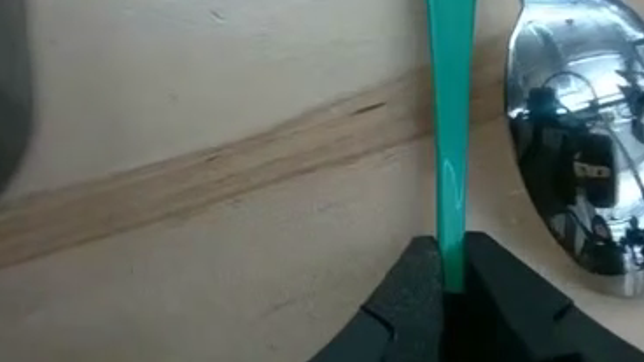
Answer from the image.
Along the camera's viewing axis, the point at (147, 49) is 12.1 centimetres out.
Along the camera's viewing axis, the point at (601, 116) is 10.1 centimetres out.
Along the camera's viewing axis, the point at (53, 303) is 11.1 centimetres out.
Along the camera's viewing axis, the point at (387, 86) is 12.1 centimetres out.
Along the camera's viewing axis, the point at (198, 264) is 11.3 centimetres out.
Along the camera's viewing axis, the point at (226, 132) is 11.8 centimetres out.
